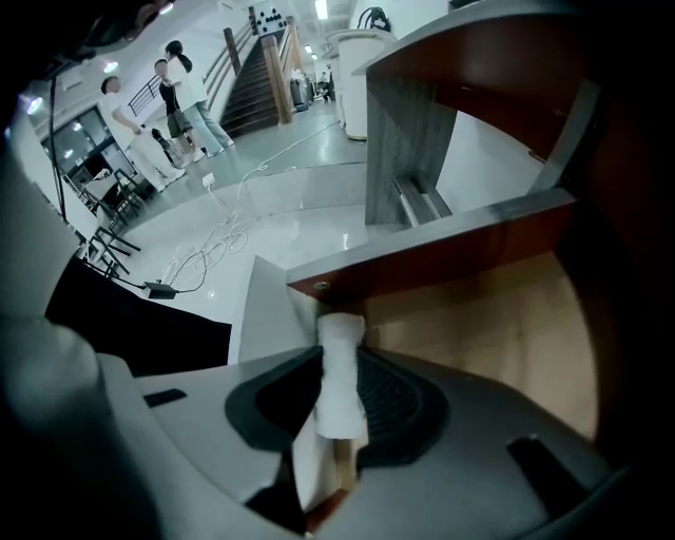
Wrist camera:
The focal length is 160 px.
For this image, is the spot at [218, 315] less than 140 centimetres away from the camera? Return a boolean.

true

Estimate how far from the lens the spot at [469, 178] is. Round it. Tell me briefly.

Maybe 49 centimetres.

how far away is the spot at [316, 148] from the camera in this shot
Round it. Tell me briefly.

Maybe 99 centimetres.

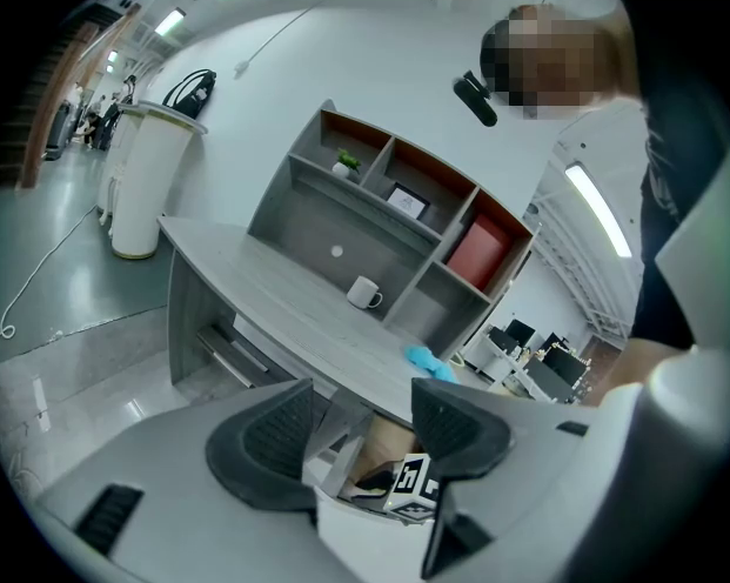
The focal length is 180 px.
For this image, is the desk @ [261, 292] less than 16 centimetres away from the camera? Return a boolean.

false

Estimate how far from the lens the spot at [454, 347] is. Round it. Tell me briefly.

Maybe 58 centimetres.

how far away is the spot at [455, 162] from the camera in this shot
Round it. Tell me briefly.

Maybe 56 centimetres.

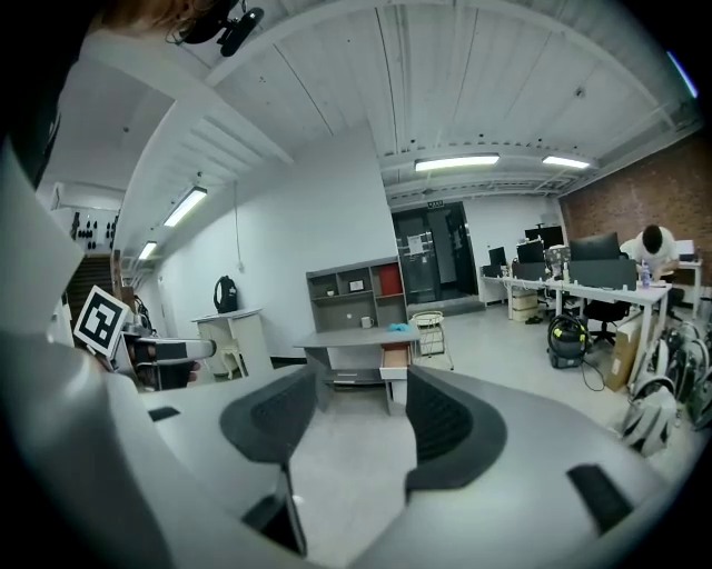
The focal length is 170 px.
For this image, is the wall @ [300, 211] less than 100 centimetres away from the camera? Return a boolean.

false

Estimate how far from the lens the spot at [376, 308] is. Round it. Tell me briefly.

Maybe 148 centimetres.

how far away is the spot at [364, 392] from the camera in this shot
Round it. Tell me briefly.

Maybe 164 centimetres.

